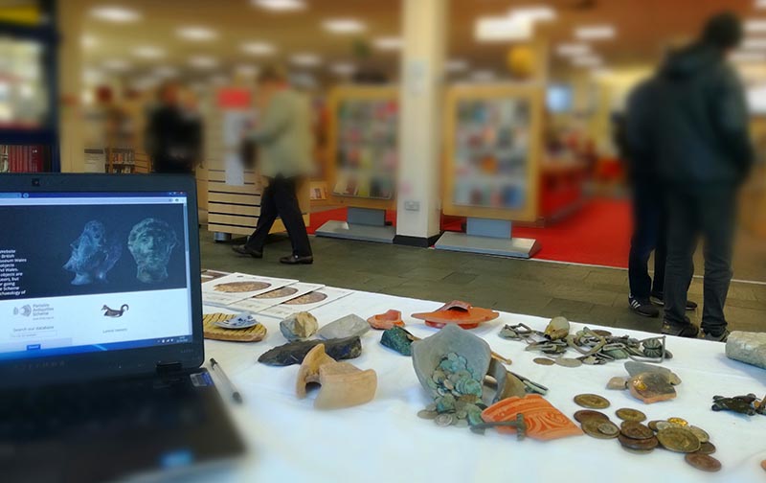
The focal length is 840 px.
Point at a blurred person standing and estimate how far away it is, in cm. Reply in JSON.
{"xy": [701, 168], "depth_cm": 406.3}
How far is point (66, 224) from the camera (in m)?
2.488
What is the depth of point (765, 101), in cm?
384.2
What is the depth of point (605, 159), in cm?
426.1
